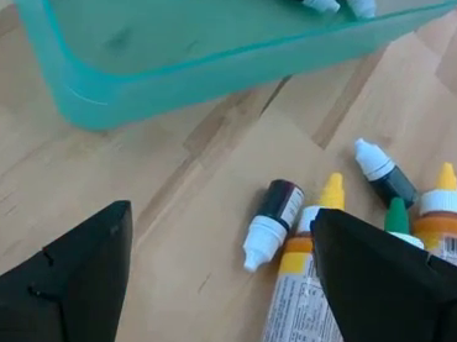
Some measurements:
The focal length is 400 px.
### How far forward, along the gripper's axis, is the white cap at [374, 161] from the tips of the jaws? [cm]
12.4 cm

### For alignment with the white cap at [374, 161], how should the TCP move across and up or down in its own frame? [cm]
9.9 cm right, 3.1 cm down

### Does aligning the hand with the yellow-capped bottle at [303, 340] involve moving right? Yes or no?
yes

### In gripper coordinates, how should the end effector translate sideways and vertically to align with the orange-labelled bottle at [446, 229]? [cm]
13.3 cm right, 6.1 cm down

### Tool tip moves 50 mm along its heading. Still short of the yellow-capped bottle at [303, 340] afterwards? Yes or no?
no

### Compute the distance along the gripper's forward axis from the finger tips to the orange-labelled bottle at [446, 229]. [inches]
3.8 in

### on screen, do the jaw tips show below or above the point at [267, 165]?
below

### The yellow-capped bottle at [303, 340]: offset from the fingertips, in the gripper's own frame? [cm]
3.7 cm right, 7.6 cm down, 3.3 cm forward

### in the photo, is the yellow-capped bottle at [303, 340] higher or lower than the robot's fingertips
lower

